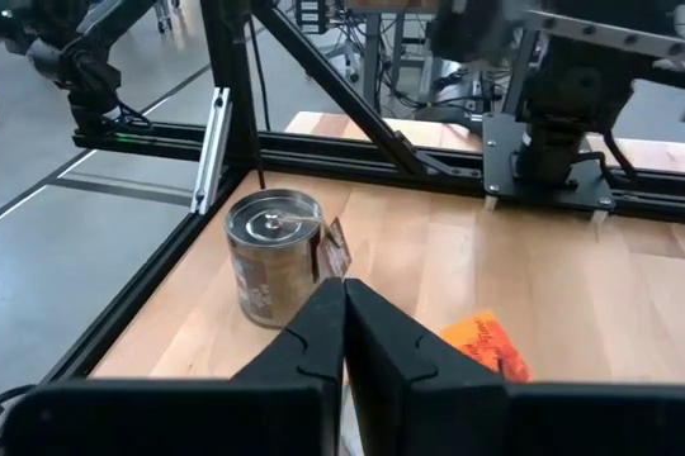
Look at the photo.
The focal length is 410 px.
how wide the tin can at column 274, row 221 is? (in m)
0.063 meters

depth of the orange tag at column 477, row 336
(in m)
0.205 meters

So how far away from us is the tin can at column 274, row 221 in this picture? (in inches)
12.3 inches

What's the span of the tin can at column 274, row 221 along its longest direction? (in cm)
11.3 centimeters

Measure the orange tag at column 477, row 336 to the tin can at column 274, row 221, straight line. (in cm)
16.4 centimeters

